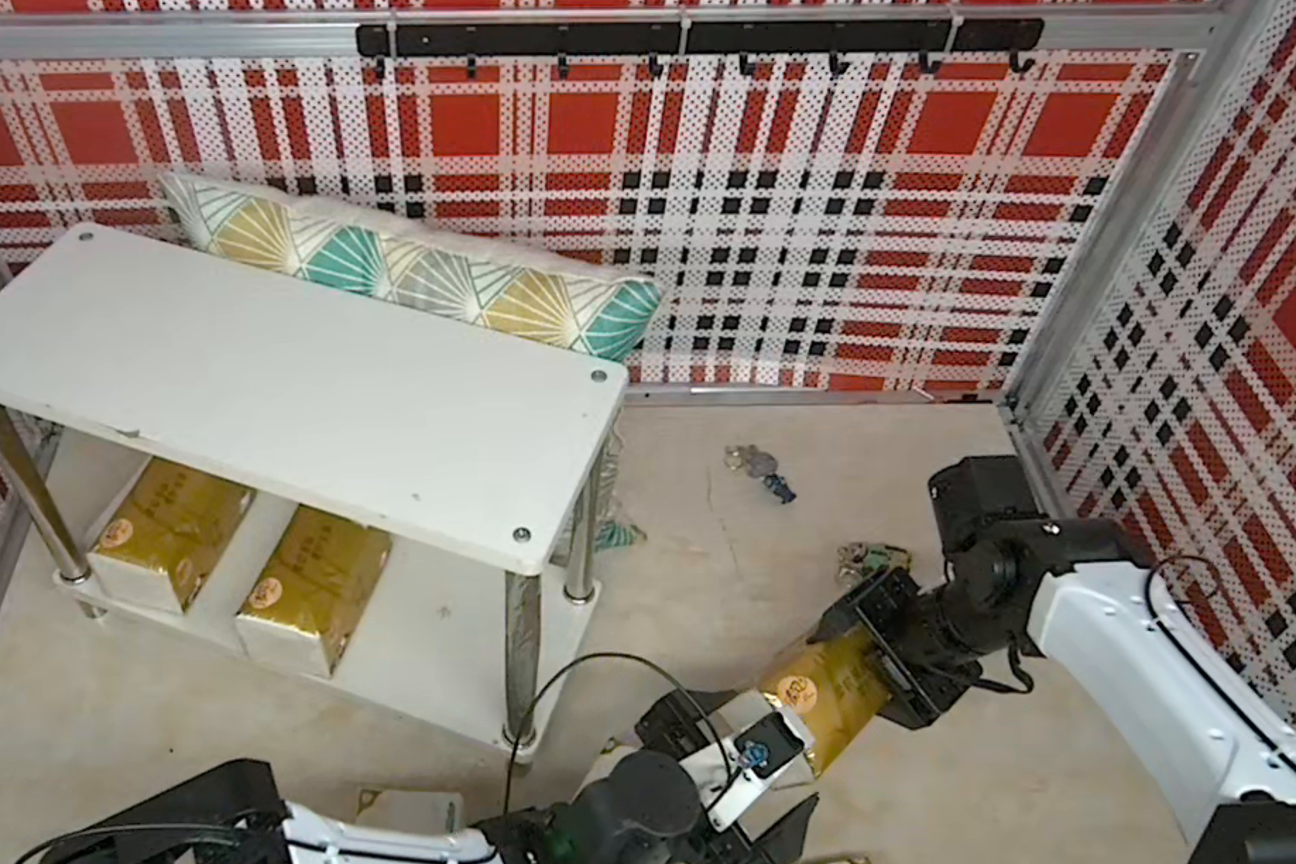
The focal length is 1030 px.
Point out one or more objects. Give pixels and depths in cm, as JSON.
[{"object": "white two-tier shelf", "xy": [400, 504], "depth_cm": 69.4}, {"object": "geometric patterned pillow", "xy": [585, 311], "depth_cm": 78.3}]
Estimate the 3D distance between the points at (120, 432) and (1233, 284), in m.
0.967
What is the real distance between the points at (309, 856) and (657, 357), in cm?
89.9
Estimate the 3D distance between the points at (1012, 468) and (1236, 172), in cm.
46.9
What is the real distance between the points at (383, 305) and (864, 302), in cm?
63.9
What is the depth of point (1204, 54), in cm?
92.0
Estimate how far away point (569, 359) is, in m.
0.781
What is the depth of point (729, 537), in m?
1.114
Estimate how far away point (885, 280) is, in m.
1.173
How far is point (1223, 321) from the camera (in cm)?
94.8
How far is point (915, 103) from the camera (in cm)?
99.6
